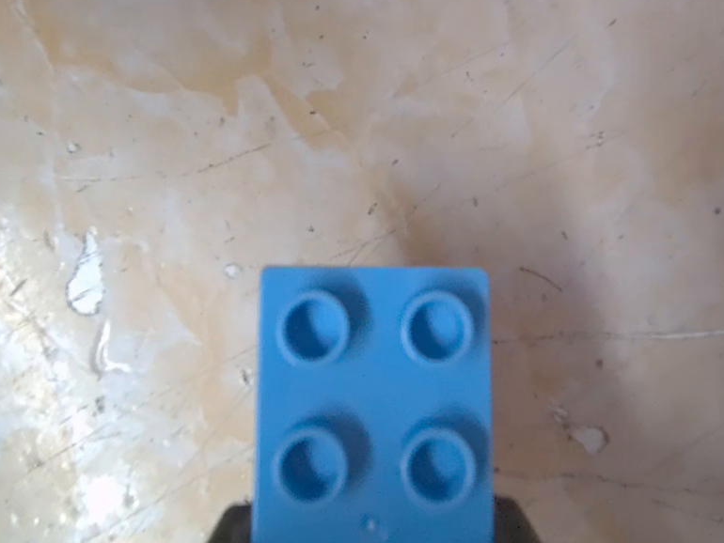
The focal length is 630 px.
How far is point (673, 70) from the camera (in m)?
0.150
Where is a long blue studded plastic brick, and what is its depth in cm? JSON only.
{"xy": [373, 512], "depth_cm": 8.1}
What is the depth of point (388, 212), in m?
0.147
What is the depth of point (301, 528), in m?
0.081
